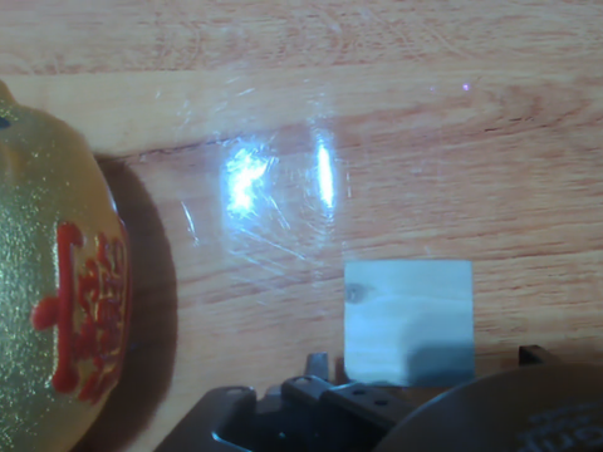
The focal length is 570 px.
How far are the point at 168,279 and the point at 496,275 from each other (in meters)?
0.16

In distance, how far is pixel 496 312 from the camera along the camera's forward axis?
26.3 centimetres

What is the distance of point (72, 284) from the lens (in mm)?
197

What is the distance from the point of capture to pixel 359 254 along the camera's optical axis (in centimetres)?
27.1

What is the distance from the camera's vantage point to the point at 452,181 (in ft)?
0.88

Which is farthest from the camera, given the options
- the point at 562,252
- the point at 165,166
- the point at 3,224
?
the point at 165,166

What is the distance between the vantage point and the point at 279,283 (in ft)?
0.90

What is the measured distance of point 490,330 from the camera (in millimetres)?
263

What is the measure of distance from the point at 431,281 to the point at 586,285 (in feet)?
0.30

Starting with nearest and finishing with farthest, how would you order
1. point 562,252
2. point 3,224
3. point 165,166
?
point 3,224 → point 562,252 → point 165,166

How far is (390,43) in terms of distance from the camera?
0.28 m

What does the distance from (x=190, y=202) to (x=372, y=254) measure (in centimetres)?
9.2

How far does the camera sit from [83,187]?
0.21 meters

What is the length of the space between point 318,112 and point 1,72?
0.530ft

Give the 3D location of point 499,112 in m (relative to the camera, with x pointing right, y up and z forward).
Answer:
(0.095, 0.054, 0.269)

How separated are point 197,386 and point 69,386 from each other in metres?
0.09

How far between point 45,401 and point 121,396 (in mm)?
90

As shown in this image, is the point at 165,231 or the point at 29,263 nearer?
the point at 29,263

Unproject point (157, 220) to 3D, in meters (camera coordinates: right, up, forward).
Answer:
(-0.070, 0.003, 0.281)

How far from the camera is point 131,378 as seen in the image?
0.912ft

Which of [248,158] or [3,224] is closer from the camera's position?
[3,224]

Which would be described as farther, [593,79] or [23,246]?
[593,79]

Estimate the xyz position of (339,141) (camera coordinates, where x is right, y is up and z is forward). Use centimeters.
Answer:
(1.9, 4.1, 27.6)
